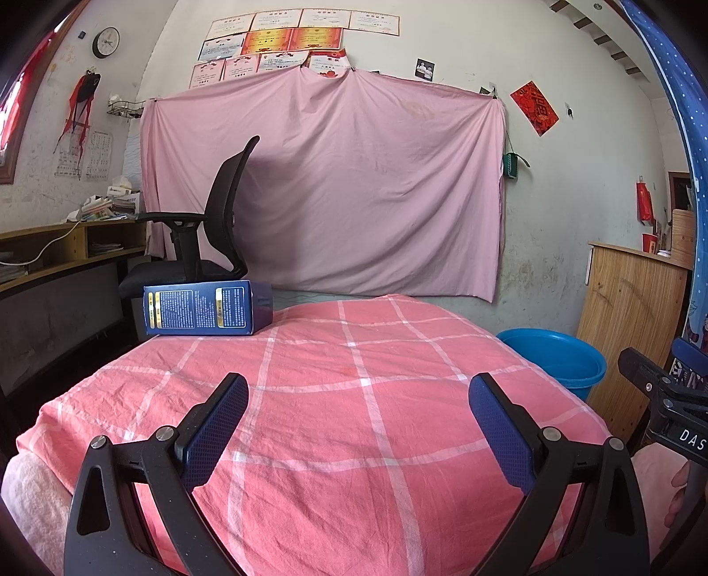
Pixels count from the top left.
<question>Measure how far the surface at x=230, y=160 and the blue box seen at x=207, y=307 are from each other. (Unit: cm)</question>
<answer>87.9 cm</answer>
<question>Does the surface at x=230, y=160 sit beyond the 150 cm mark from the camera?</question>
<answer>nope</answer>
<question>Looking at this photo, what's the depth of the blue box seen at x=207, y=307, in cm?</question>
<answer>33.1 cm</answer>
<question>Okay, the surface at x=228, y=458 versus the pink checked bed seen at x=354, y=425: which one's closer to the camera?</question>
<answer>the surface at x=228, y=458</answer>
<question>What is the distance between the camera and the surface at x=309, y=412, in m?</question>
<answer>0.217 m</answer>
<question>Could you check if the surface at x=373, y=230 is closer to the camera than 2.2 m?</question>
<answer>yep</answer>
